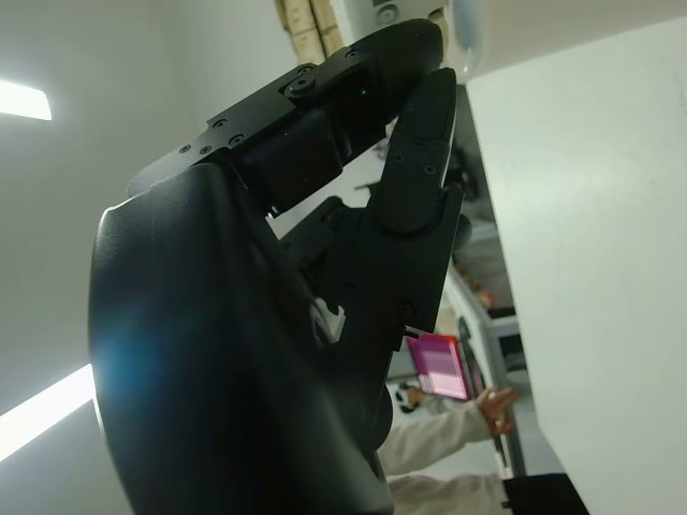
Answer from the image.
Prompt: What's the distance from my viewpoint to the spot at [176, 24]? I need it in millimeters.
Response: approximately 2729 millimeters

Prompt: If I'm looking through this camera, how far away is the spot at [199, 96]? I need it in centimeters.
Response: approximately 280.0 centimeters

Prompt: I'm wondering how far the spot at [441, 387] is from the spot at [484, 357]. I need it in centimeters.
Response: approximately 48.7 centimeters

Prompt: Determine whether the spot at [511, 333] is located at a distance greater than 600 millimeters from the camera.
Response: yes

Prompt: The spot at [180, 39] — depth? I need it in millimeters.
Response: approximately 2744 millimeters

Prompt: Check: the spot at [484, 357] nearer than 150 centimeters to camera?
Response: yes

